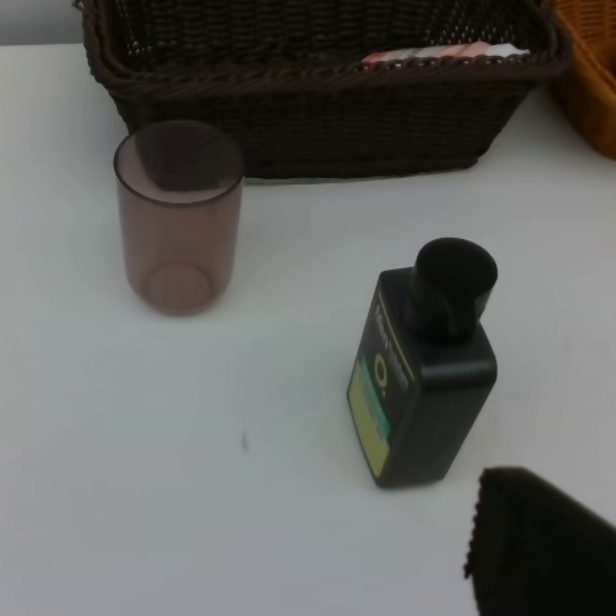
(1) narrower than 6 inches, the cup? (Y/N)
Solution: Y
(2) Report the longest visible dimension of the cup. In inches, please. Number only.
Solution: 4.3
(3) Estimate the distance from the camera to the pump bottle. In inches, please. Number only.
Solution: 13.1
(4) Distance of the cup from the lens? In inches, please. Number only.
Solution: 16.0
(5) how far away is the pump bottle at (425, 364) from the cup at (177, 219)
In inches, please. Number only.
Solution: 5.6
